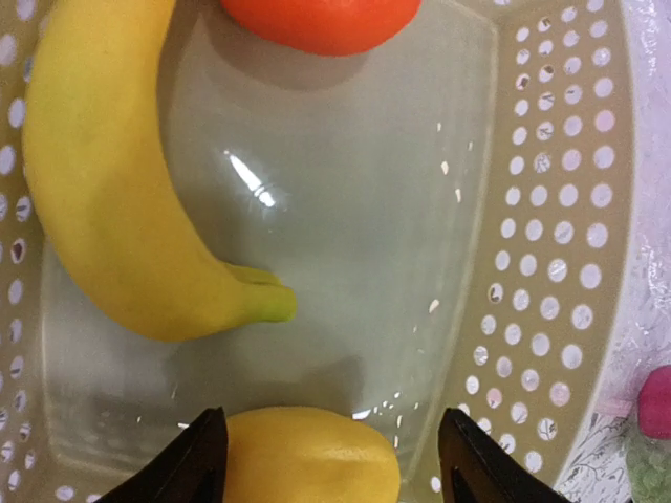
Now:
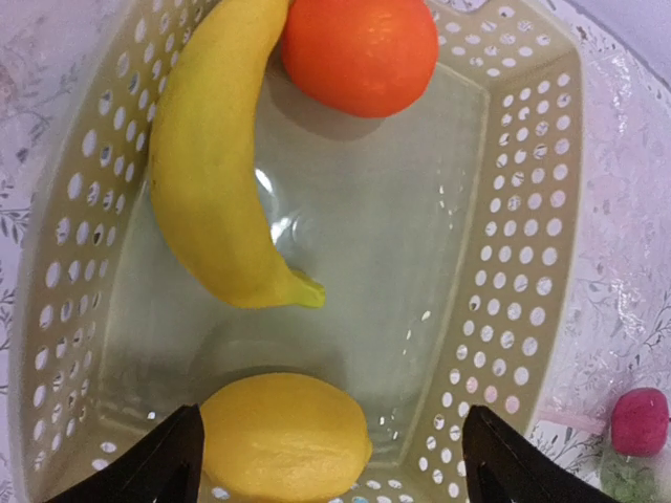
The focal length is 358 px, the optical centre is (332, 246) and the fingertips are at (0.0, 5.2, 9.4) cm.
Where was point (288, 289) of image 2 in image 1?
[233, 305]
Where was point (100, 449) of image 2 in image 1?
[56, 496]
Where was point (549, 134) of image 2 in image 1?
[584, 72]
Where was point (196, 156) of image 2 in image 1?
[58, 133]
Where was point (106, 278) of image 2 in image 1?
[24, 302]
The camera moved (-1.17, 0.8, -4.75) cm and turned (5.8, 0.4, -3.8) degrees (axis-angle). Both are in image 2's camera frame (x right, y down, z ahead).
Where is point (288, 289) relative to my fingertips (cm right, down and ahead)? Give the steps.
Match in image 1: (233, 305)
Lens distortion: small
Corrected for the turn = (233, 305) rotated by (-5.8, -0.4, 3.8) degrees = (223, 336)
Disparity in x = 223 - 288 = -65 px
Pixels from centre = 223 - 332 = -109 px
Depth = (focal length × move right - pixels from centre × move ahead) / disparity = (358 × (-1.17) - (-109) × (-4.75)) / (-65) = (-418.86 - 517.75) / (-65) = -936.61 / (-65) = 14.4 cm
Right of the camera = (x - centre x) × depth / focal length = (288 - 332) × 14.4 / 358 = -1.8 cm
Down from the camera = (y - centre y) × depth / focal length = (289 - 246) × 14.4 / 358 = 1.7 cm
From the fingertips = (right, down, depth) - fingertips = (-1.8, 1.7, 14.4) - (0.0, 5.2, 9.4) = (-1.8, -3.5, 5.0) cm
Between the fingers? no
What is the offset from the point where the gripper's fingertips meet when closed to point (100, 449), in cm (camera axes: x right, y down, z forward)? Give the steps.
Match in image 1: (56, 496)
Lens distortion: too large to triangulate
Depth ≈ 12.6 cm
Right of the camera ≈ -11.0 cm
Down from the camera ≈ 9.6 cm
From the fingertips = (right, down, depth) - fingertips = (-11.0, 9.6, 12.6) - (0.0, 5.2, 9.4) = (-11.0, 4.4, 3.2) cm
Between the fingers? no
